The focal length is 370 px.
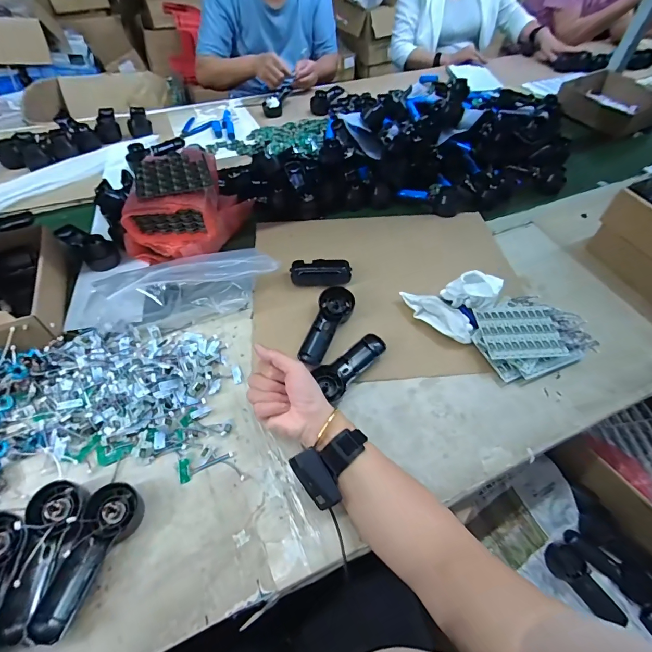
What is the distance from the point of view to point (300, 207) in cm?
82.9

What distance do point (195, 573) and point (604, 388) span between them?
642 millimetres

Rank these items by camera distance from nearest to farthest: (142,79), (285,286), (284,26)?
(285,286)
(284,26)
(142,79)

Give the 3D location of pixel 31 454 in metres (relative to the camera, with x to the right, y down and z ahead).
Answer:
(-0.387, 0.169, 0.490)

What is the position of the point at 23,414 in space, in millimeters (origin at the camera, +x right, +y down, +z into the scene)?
(-419, 122, 516)

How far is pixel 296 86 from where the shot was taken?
1.24 m

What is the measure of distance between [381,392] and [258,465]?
0.21 m

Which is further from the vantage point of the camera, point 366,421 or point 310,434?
point 366,421

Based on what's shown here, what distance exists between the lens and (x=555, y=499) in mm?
747

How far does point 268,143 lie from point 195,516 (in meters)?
0.92

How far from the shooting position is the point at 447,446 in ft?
1.73

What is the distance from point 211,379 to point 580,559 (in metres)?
0.74

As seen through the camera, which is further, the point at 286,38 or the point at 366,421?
the point at 286,38

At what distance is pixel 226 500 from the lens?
470 mm

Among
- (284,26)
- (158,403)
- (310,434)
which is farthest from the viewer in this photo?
(284,26)

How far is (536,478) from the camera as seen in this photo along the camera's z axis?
0.80 metres

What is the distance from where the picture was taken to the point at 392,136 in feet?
3.11

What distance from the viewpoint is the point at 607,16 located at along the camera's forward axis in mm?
1528

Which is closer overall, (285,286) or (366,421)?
(366,421)

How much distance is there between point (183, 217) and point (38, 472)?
436 millimetres

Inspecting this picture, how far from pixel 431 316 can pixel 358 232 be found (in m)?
0.32

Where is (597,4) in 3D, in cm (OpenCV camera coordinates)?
(117.6, -139.5, 161.7)

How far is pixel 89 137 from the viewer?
3.185 ft
